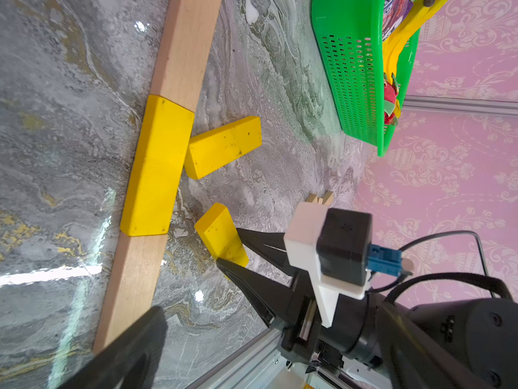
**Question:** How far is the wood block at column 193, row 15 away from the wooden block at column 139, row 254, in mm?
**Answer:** 161

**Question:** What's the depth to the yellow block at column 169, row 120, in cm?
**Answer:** 15.2

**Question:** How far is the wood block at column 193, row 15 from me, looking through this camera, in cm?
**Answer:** 14.8

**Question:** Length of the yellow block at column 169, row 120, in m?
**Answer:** 0.090

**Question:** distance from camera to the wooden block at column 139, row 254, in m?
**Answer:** 0.158

